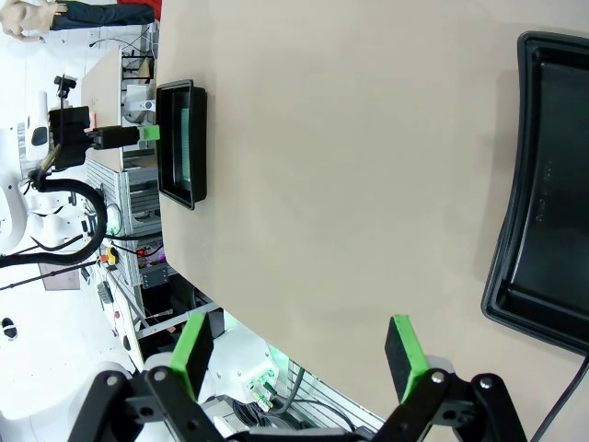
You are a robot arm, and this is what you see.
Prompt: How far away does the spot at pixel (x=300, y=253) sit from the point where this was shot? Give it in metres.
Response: 0.358 metres

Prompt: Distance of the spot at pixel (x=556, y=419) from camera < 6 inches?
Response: no

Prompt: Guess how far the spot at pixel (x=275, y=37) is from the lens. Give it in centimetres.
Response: 31.8 centimetres

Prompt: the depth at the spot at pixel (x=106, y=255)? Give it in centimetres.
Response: 164.4 centimetres

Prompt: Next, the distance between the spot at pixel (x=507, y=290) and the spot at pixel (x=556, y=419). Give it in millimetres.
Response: 132 millimetres

